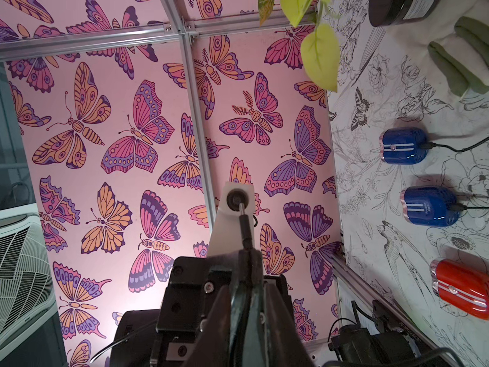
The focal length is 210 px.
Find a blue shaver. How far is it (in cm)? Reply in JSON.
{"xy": [403, 146], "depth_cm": 31.8}
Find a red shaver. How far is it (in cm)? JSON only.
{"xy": [468, 290], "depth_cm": 25.5}
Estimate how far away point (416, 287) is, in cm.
37.3
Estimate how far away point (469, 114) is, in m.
0.253
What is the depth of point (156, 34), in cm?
61.0
